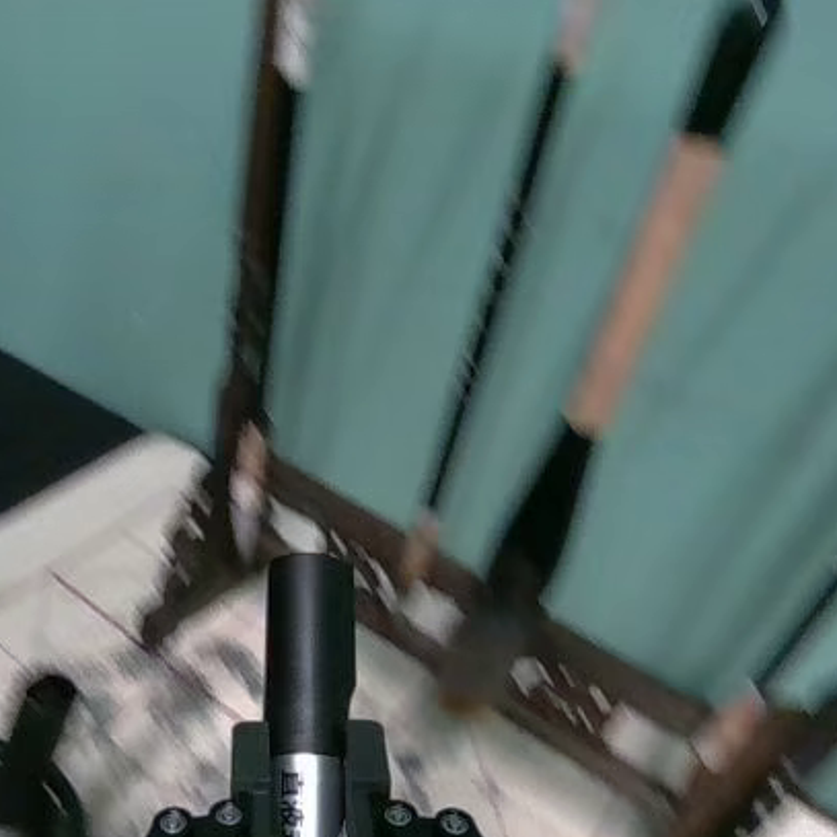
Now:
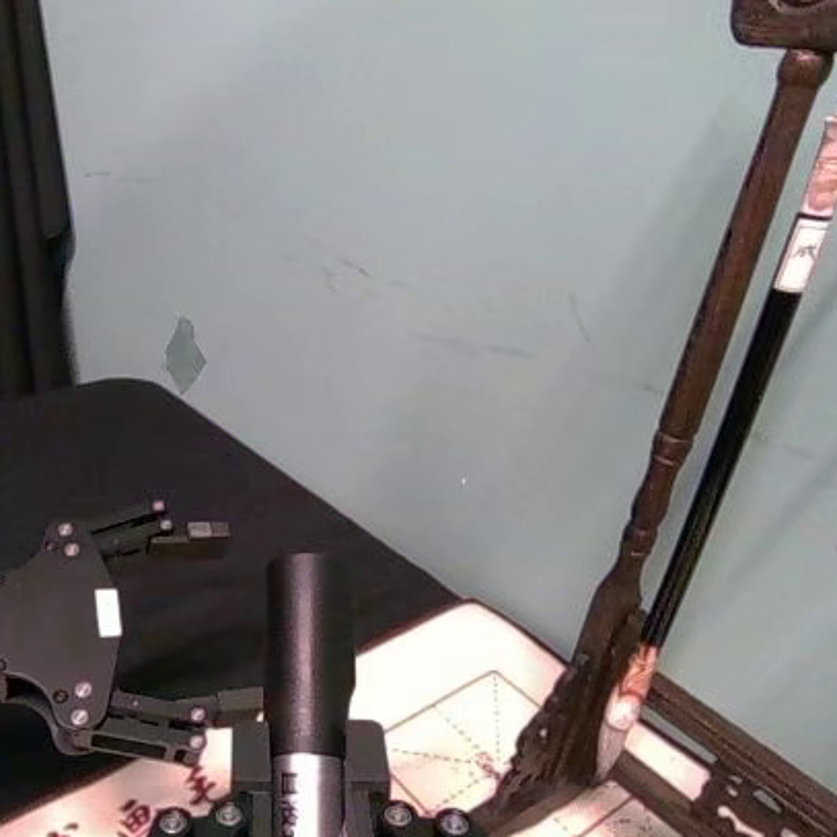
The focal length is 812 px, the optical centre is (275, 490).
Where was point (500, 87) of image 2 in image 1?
out of view
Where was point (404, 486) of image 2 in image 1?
[83, 329]
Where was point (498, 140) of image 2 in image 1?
out of view
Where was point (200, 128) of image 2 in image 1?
out of view
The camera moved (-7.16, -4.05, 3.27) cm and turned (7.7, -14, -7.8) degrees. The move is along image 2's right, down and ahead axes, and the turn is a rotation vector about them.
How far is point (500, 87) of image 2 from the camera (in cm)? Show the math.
In image 1: out of view, so can't triangulate
Depth ≈ 42.9 cm
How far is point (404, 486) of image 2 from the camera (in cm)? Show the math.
In image 1: (83, 329)
Lens distortion: small
Corrected for the turn = (83, 329) rotated by (-7.7, 14, 7.8) degrees = (301, 433)
Parallax in x = 301 − 404 = -103 px
Pixels from centre = 301 − 275 = 26 px
Depth = (focal length × move right − pixels from centre × move ahead) / parallax = (812 × (-7.16) − 26 × 3.27) / (-103) = (-5813.92 − 85.02) / (-103) = -5898.94 / (-103) = 57.3 cm
